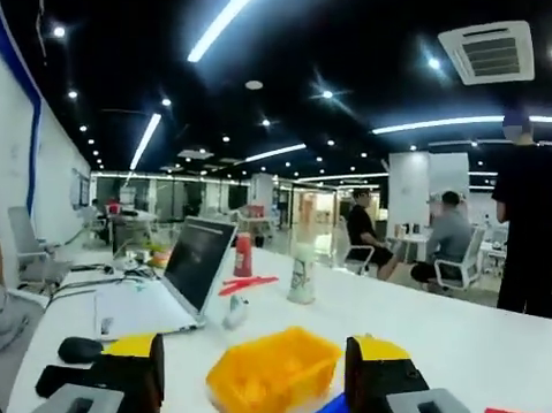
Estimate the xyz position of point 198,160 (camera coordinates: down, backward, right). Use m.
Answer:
(-1.052, -5.198, -1.707)

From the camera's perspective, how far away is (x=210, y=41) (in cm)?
186.5

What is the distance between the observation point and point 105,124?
371.0cm

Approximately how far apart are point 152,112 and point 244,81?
182.4cm

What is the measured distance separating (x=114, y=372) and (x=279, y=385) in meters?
0.25

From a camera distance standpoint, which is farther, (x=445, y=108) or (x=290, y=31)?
(x=445, y=108)

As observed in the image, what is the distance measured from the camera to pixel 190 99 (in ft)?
10.92

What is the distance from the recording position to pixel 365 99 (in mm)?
3091

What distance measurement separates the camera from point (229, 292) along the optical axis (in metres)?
0.74

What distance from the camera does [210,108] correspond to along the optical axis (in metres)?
3.67

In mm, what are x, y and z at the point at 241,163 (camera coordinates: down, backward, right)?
(-950, -5307, -754)

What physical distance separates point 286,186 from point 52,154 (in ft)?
15.53

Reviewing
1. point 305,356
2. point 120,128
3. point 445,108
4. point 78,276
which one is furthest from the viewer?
point 120,128

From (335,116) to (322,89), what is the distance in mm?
837

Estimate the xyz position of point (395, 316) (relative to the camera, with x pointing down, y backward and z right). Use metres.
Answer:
(0.301, -0.575, 0.345)

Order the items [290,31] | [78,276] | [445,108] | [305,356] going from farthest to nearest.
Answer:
[445,108]
[290,31]
[78,276]
[305,356]

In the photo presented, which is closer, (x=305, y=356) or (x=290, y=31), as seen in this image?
(x=305, y=356)

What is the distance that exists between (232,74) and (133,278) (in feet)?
9.30

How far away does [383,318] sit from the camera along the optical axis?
22.74 inches

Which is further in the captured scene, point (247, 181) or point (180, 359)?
point (247, 181)

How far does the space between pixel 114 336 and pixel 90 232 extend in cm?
610.4

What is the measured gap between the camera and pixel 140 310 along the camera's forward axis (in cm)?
50.7

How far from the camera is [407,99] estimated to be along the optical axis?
2839 mm
